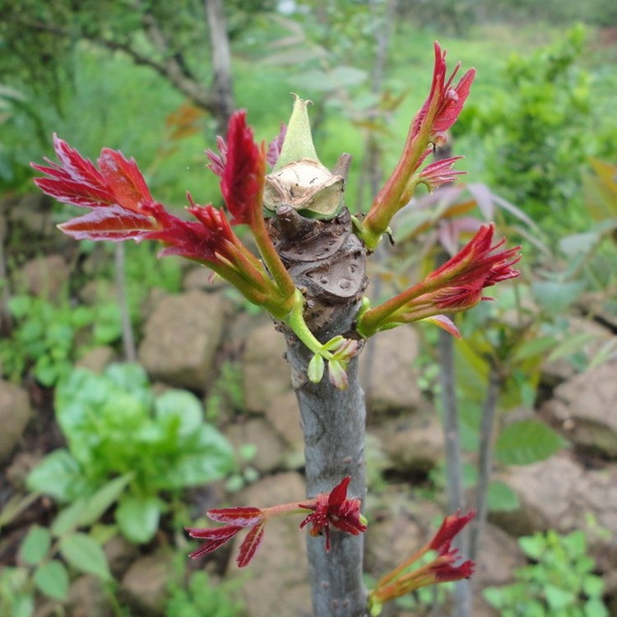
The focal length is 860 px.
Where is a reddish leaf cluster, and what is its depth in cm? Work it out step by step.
Position in the image: (178, 234)
Opposite edges: (32, 165), (284, 266)
Apparent size = sqrt((284 - 32)^2 + (266 - 165)^2) = 271 px
Actual size ≈ 8.5 cm
Distance = focal length * actual size / apparent size = 860 * 8.5 / 271 = 27.0 cm
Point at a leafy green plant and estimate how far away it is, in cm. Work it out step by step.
Position in the image: (129, 447)
Opposite edges: (47, 456), (233, 457)
Apparent size = sqrt((233 - 47)^2 + (457 - 456)^2) = 186 px
Actual size ≈ 28.2 cm
Distance = focal length * actual size / apparent size = 860 * 28.2 / 186 = 130.4 cm
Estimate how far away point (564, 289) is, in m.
0.57
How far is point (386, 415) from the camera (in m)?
1.43
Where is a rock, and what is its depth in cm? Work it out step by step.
Position in the image: (183, 338)
Opposite edges: (165, 382), (203, 292)
Apparent size = sqrt((203 - 165)^2 + (382 - 292)^2) = 98 px
Actual size ≈ 18.0 cm
Distance = focal length * actual size / apparent size = 860 * 18.0 / 98 = 158.0 cm
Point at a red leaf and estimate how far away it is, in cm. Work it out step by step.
Position in the image: (109, 224)
Opposite edges: (58, 226), (155, 224)
Apparent size = sqrt((155 - 58)^2 + (226 - 224)^2) = 97 px
Actual size ≈ 3.1 cm
Distance = focal length * actual size / apparent size = 860 * 3.1 / 97 = 27.5 cm
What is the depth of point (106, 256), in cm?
182.1
